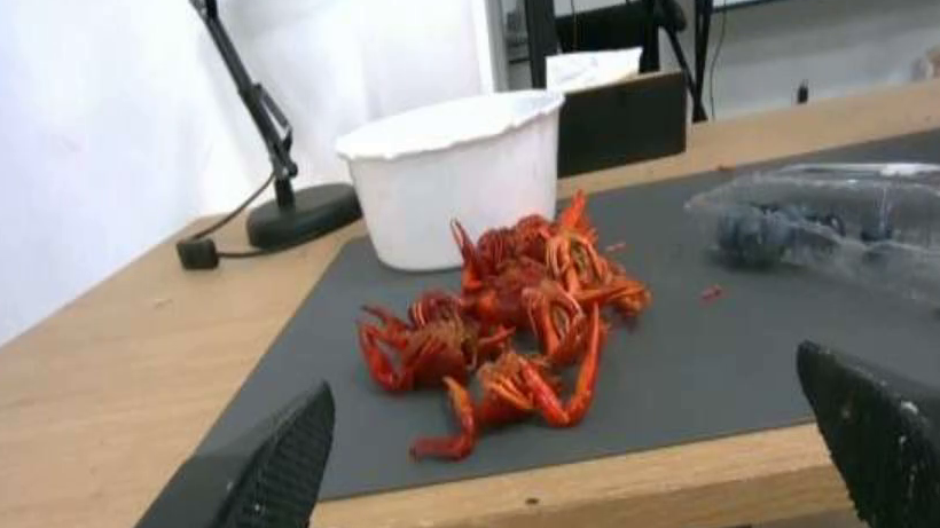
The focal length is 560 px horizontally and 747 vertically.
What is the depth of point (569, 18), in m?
2.591
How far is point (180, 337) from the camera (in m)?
0.508
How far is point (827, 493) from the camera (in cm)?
24.8
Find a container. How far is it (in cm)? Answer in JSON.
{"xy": [471, 162], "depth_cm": 47.0}
